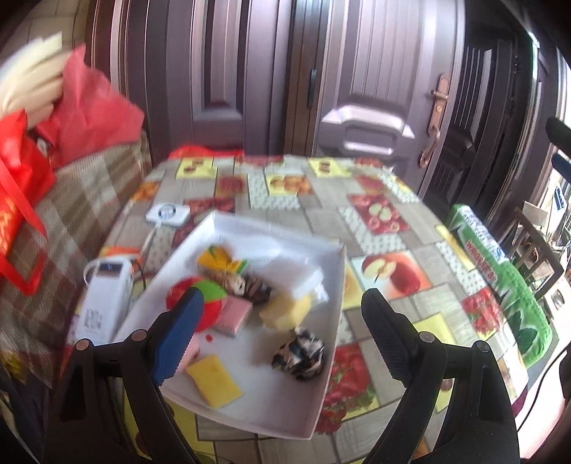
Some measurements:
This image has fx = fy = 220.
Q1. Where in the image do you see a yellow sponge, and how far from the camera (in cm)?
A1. 215,381, 20 cm

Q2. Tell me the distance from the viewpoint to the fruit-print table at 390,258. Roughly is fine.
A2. 42 cm

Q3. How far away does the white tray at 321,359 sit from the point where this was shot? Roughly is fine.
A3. 23 cm

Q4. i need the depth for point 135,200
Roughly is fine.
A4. 47 cm

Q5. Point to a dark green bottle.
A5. No dark green bottle in view, so I can't say.

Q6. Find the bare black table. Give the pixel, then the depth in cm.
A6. I'd need a view that shows the bare black table, and this one doesn't.

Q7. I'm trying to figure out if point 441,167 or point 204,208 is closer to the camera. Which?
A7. point 204,208

